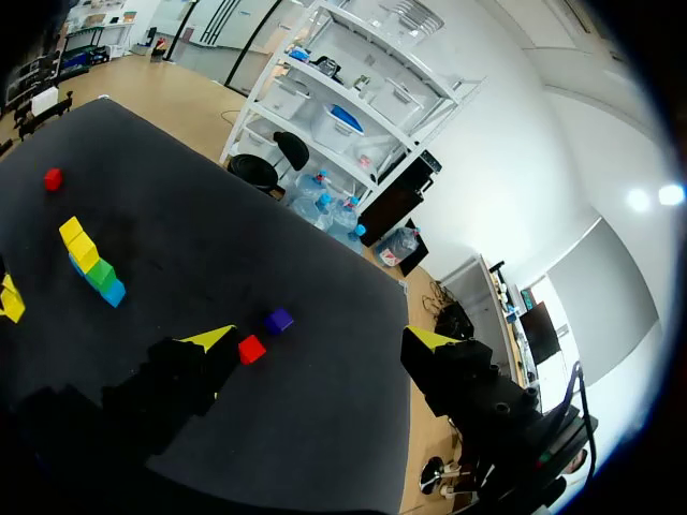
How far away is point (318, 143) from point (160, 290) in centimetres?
139.1

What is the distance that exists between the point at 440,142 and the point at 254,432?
7.275 ft

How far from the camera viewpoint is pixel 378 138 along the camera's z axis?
5.631 ft

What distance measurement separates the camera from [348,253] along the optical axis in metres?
0.57

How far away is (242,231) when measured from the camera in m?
0.41

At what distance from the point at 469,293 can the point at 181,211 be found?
322.8 cm

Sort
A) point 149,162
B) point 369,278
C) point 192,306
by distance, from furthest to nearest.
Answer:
point 369,278, point 149,162, point 192,306

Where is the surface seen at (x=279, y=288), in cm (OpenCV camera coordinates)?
(-8.6, 6.8, 39.3)

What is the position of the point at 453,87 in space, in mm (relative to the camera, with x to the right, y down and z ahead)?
(989, -1282, 1238)

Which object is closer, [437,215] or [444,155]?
[444,155]

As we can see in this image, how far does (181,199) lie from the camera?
362 mm

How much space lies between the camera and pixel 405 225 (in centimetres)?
215.9

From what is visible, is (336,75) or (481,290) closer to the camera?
(336,75)

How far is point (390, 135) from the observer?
66.30 inches

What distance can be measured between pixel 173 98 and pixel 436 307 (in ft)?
12.58

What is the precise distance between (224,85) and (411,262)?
11.782ft

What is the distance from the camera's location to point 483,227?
2.04 m

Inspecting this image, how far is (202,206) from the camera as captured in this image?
1.259 ft

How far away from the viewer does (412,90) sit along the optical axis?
4.545 ft

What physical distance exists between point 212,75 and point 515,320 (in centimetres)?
500.4

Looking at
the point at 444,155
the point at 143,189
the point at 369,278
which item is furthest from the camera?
the point at 444,155

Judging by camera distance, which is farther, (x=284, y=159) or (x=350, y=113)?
(x=350, y=113)

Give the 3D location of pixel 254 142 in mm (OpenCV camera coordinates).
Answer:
(-531, -783, 1459)
